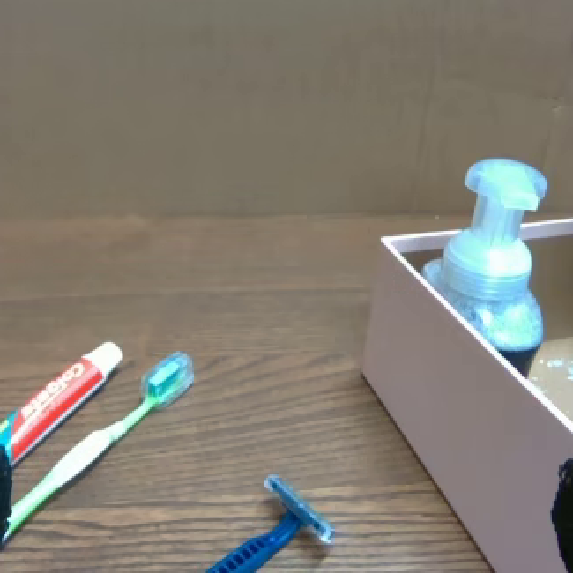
To be in line with the small bottle, the fingertips should slide 3.8 in right.
The gap between the jaw tips and the green toothbrush is about 10.5 in.
